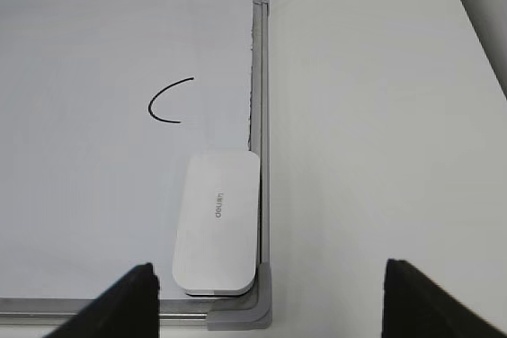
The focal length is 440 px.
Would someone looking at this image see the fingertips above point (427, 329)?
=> yes
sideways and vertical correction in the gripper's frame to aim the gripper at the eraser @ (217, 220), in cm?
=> left: 3.8cm / down: 8.5cm
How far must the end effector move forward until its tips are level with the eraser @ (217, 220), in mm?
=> approx. 210mm
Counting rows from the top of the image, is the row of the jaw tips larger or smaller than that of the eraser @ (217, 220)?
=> larger
